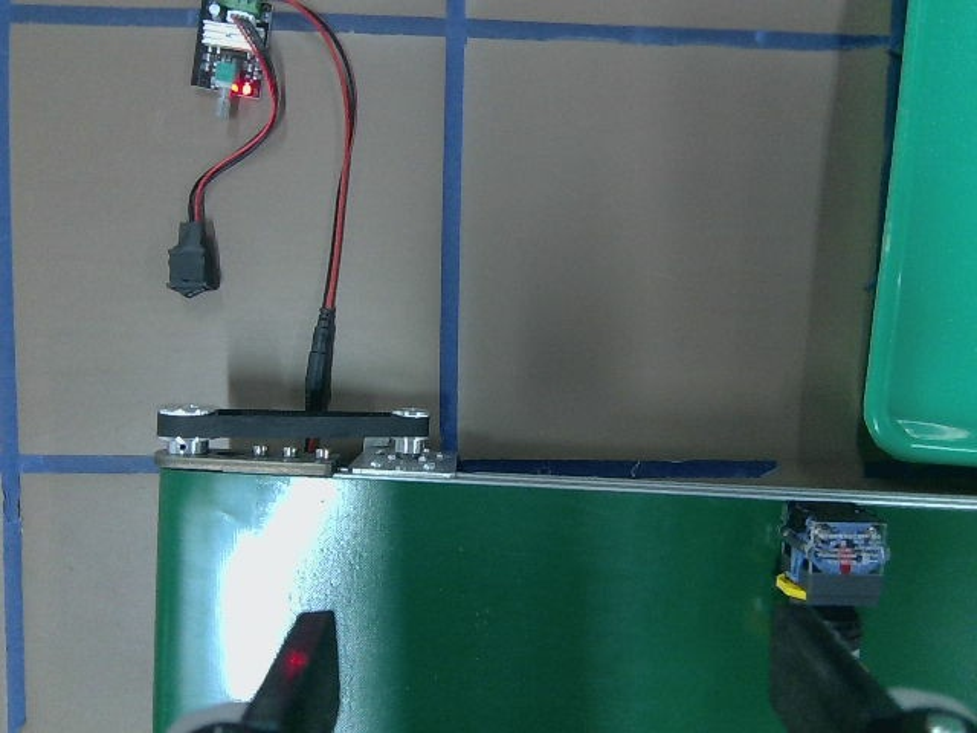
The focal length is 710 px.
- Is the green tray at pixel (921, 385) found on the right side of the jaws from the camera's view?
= yes
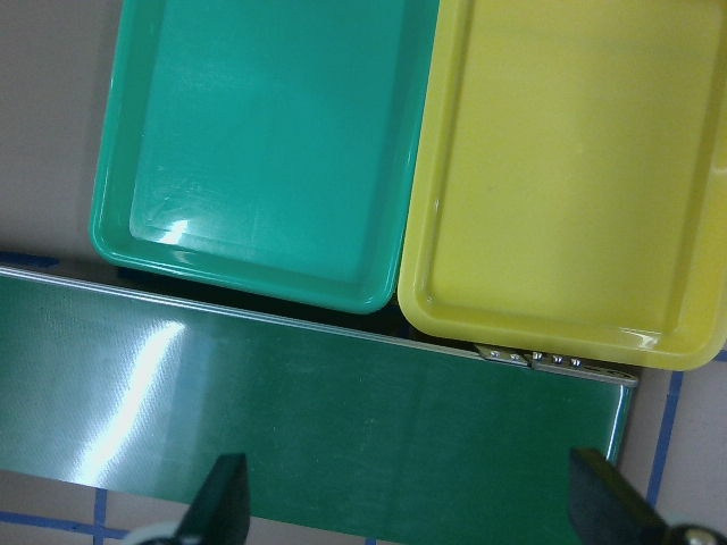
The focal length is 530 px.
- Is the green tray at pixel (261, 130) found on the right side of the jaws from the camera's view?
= no
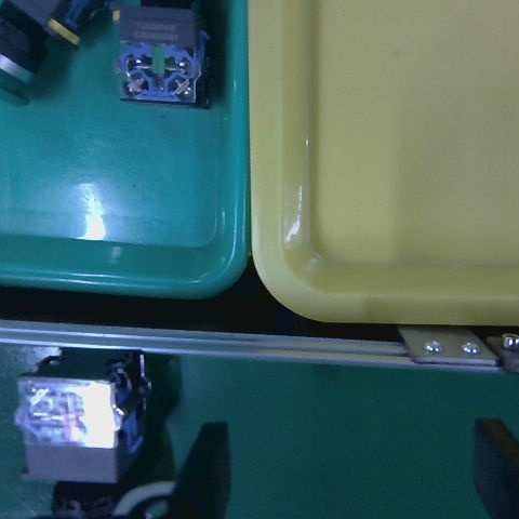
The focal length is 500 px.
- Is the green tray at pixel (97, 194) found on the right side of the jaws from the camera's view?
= no
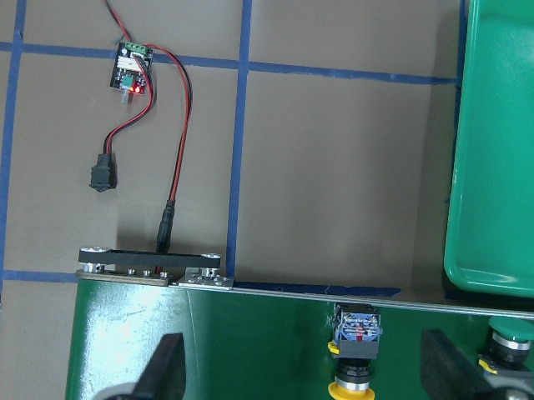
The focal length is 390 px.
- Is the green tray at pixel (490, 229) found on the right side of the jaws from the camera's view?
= yes
